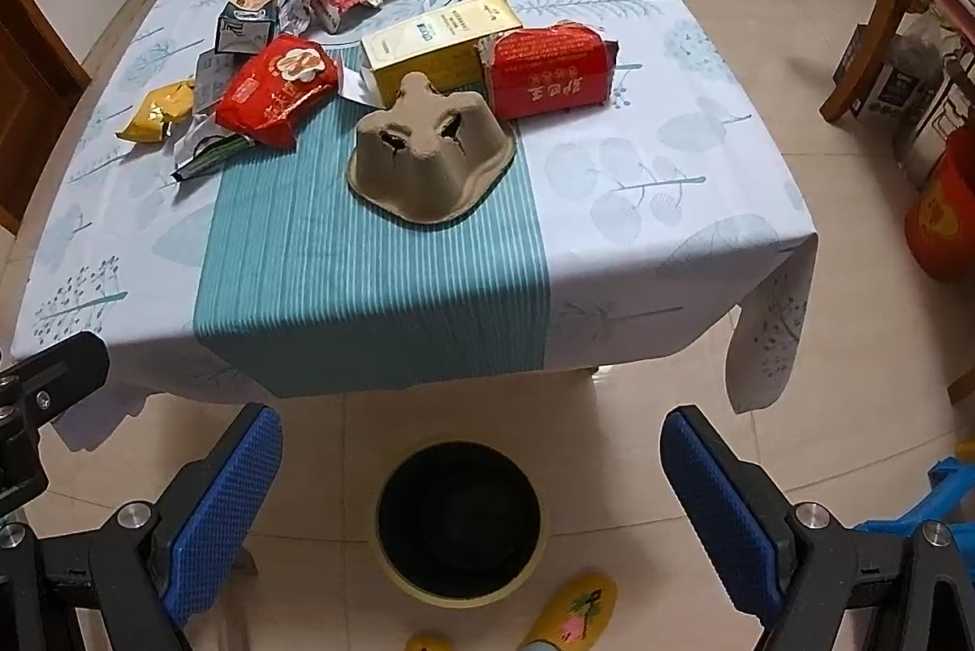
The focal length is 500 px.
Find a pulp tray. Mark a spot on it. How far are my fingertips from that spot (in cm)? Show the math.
Where the fingertips would meet: at (471, 410), depth: about 12.9 cm
Pulp tray: at (433, 156), depth: about 28.8 cm
Ahead = object depth - fingertip depth = 28.8 - 12.9 = 15.9 cm
Right of the fingertips: about -2.1 cm
Down from the fingertips: about -10.5 cm
Distance = sqrt(ahead^2 + right^2 + down^2) = sqrt(15.9^2 + (-2.1)^2 + (-10.5)^2) = 19.2 cm
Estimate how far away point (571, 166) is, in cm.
32.0
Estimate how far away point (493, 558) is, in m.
0.806
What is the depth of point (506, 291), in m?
0.293
